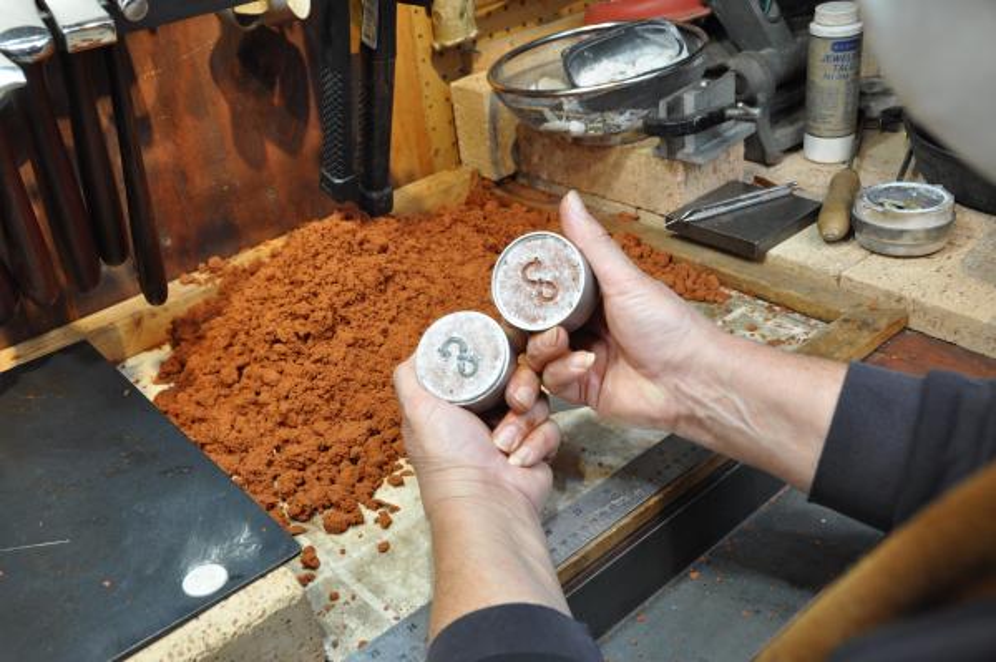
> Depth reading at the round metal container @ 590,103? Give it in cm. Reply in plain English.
122.8 cm from the camera.
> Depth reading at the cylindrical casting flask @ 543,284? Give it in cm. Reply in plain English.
95.7 cm from the camera.
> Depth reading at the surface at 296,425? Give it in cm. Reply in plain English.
106.0 cm from the camera.
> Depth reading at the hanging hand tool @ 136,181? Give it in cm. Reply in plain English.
100.3 cm from the camera.
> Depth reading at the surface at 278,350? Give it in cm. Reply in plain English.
110.5 cm from the camera.
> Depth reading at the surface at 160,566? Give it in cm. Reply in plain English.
90.7 cm from the camera.
